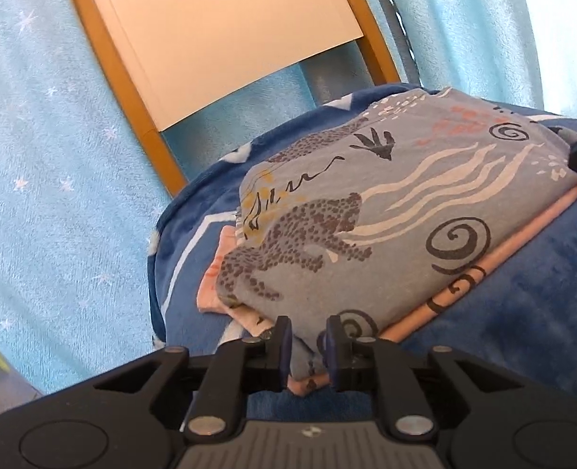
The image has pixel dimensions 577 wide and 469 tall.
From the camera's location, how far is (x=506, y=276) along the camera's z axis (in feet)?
0.528

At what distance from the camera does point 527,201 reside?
0.565 ft

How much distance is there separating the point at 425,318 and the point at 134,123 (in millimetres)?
433

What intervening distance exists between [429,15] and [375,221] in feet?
1.524

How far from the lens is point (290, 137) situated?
17.17 inches

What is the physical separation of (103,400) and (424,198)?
19.2 cm

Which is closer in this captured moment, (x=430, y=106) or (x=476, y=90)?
(x=430, y=106)

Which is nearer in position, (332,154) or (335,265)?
(335,265)

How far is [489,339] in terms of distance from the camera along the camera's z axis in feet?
0.476

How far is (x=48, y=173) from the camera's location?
1.193 feet

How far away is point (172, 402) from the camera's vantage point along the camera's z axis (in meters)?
0.074

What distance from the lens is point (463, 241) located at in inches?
6.65

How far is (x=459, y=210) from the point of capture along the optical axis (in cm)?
18.3

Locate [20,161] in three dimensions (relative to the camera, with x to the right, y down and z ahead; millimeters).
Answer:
(-333, -89, 335)

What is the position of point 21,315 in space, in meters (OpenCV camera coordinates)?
(-0.337, 0.099, 0.340)

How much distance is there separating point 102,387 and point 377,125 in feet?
0.926

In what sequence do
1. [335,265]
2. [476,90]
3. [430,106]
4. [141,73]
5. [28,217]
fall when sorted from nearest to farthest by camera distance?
[335,265], [430,106], [28,217], [141,73], [476,90]

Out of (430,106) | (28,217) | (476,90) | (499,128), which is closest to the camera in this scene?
(499,128)

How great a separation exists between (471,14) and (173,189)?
0.545 meters

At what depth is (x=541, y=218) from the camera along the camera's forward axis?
0.556 ft

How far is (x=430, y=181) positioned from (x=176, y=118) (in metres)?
0.370

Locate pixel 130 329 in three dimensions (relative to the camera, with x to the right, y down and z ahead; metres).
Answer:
(-0.223, 0.131, 0.446)

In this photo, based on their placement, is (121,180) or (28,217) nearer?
(28,217)
